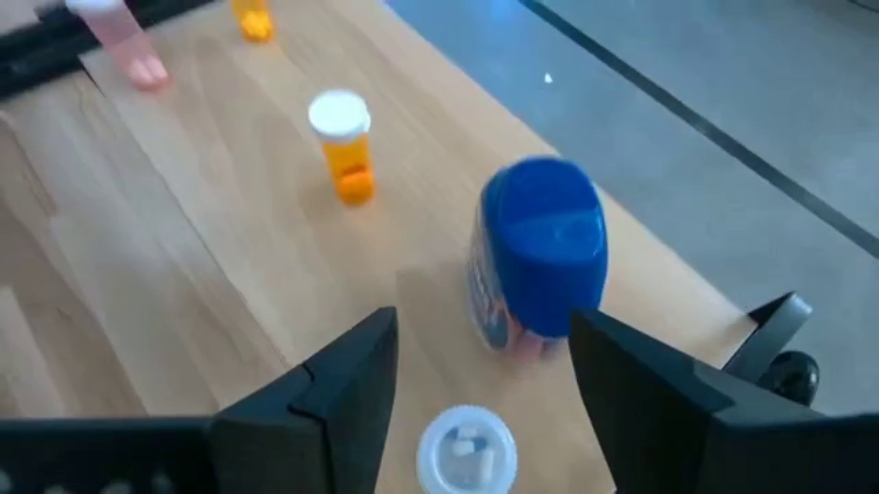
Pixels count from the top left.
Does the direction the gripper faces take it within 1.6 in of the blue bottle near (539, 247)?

Yep

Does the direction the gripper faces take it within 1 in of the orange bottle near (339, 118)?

Nope

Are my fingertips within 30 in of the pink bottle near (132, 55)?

Yep

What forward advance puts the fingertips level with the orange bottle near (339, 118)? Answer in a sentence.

To be level with the orange bottle near (339, 118), the gripper must still advance 11.0 cm.

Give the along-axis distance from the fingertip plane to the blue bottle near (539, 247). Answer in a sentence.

The forward distance from the fingertips along the tool axis to the blue bottle near (539, 247) is 3.7 cm.

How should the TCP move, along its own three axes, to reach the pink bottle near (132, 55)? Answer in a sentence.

The fingertips will meet the pink bottle near (132, 55) after a gripper-frame move of 20.2 cm to the left, 7.1 cm up and 19.2 cm forward.

